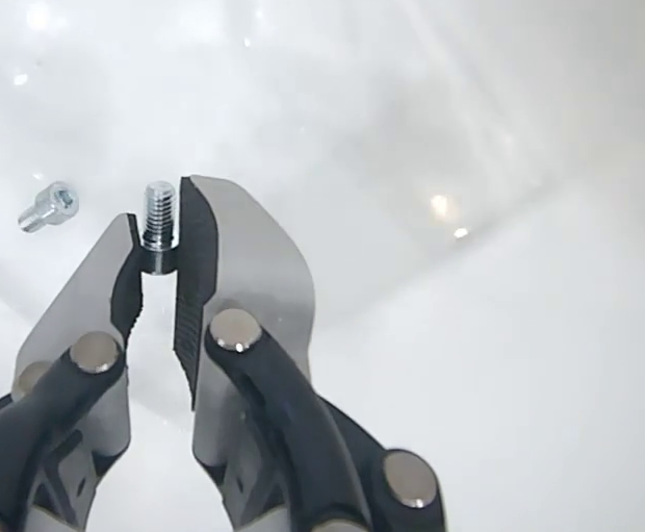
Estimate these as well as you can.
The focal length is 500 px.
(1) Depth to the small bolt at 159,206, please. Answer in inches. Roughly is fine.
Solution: 4
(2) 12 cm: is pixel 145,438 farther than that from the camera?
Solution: Yes
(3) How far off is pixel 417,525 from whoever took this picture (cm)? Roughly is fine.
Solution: 8
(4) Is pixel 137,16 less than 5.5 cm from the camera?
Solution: No
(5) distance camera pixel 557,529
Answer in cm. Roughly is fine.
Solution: 31
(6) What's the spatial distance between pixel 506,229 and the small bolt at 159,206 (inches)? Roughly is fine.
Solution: 5
